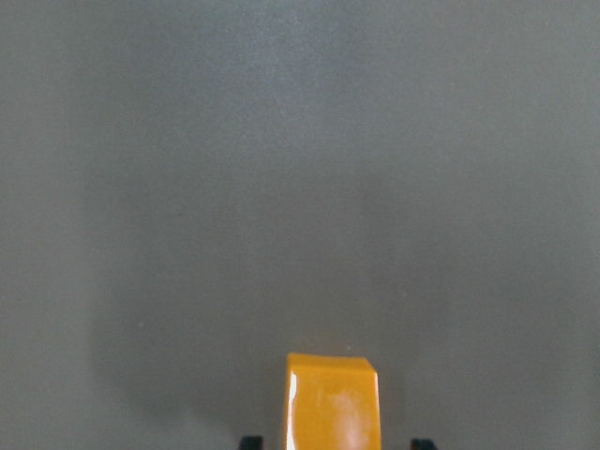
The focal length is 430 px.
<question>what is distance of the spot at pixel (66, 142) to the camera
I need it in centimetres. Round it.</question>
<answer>About 17 cm.</answer>
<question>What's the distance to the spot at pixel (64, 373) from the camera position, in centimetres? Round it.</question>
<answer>Roughly 17 cm from the viewpoint.</answer>
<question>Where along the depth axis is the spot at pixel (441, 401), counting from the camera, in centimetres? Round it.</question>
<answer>17 cm, roughly.</answer>
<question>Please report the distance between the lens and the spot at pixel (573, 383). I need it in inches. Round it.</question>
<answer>About 7 in.</answer>
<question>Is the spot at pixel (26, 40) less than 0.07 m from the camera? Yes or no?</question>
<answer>no</answer>
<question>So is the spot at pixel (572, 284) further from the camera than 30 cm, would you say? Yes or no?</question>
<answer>no</answer>
